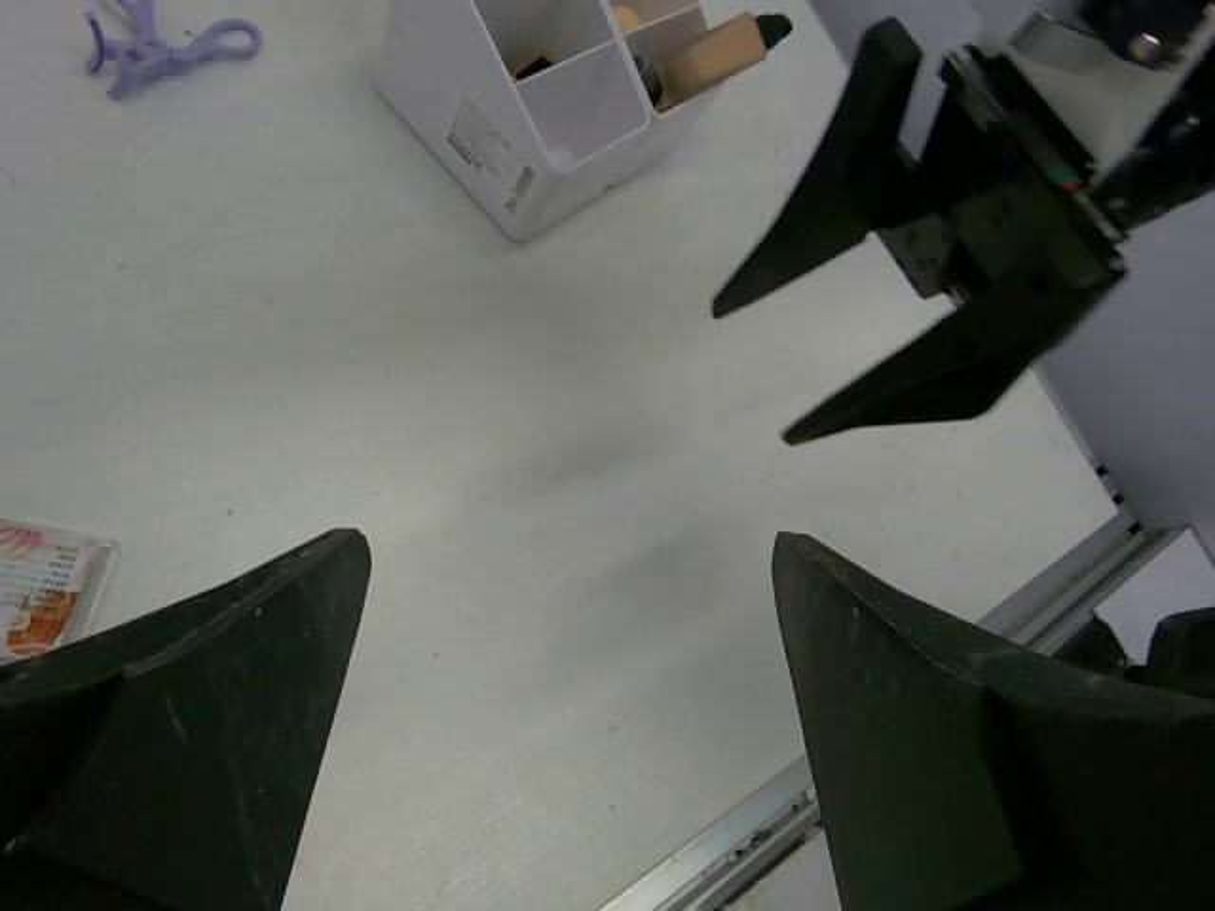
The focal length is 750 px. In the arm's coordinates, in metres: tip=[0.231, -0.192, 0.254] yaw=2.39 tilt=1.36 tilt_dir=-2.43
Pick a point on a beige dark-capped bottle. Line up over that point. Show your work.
Beige dark-capped bottle: pixel (707, 42)
Going straight down, the gripper lands at: (357, 699)
Gap right in the image ≈ 0.143 m
Gap up in the image ≈ 0.401 m
Image right, in the arm's axes = (cos(yaw), sin(yaw)) = (cos(2.39), sin(2.39)) = (-0.731, 0.683)
Image up, in the arm's axes = (-sin(yaw), cos(yaw)) = (-0.683, -0.731)
Move = gap right × image right + gap up × image up = 0.143 × (-0.731, 0.683) + 0.401 × (-0.683, -0.731) = (-0.378, -0.195) m
New position = tip + move = (0.231, -0.192) + (-0.378, -0.195) = (-0.147, -0.387) m
Length of the move = √((-0.378)² + (-0.195)²) = 0.425 m
Lined up to begin with (within 0.02 m)? 0.425 ≥ 0.02, so no
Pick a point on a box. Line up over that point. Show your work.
Box: pixel (498, 141)
Going straight down, the gripper lands at: (357, 699)
Gap right in the image ≈ 0.025 m
Gap up in the image ≈ 0.303 m
Image right, in the arm's axes = (cos(yaw), sin(yaw)) = (cos(2.39), sin(2.39)) = (-0.731, 0.683)
Image up, in the arm's axes = (-sin(yaw), cos(yaw)) = (-0.683, -0.731)
Move = gap right × image right + gap up × image up = 0.025 × (-0.731, 0.683) + 0.303 × (-0.683, -0.731) = (-0.225, -0.204) m
New position = tip + move = (0.231, -0.192) + (-0.225, -0.204) = (0.006, -0.396) m
Length of the move = √((-0.225)² + (-0.204)²) = 0.304 m
Lined up to begin with (within 0.02 m)? 0.304 ≥ 0.02, so no
